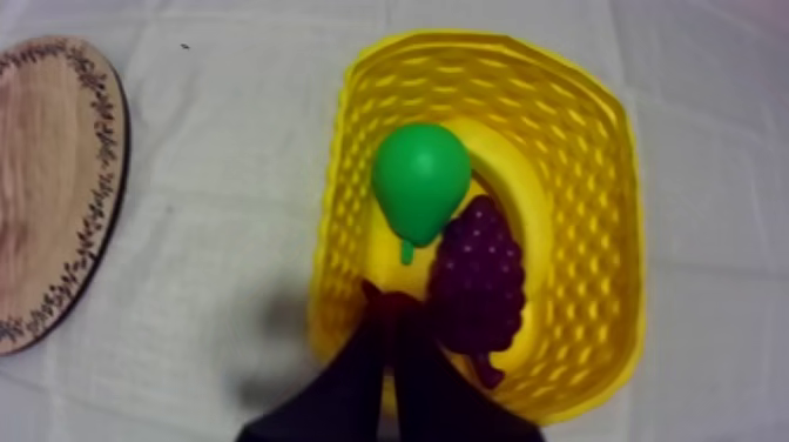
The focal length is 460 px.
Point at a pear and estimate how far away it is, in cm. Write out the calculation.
Location: (420, 176)
Endpoints: (403, 127), (443, 227)
Size in pixels = √((443 - 403)² + (227 - 127)²) = 108 px
Real size ≈ 6.9 cm
Depth = focal length · real size / size in pixels = 460 · 6.9 / 108 = 29.4 cm
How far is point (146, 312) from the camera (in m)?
0.287
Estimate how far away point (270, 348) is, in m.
0.293
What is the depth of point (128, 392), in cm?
26.8
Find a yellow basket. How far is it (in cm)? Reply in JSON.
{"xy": [586, 153], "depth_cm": 29.4}
